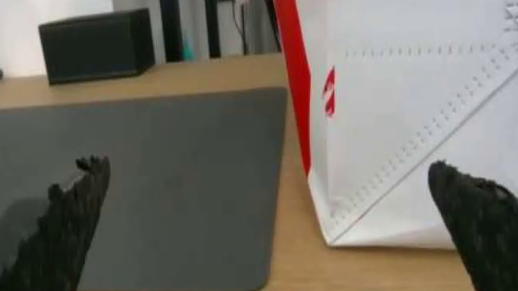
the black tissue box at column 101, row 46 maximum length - 22.7 centimetres
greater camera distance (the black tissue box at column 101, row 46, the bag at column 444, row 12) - the black tissue box
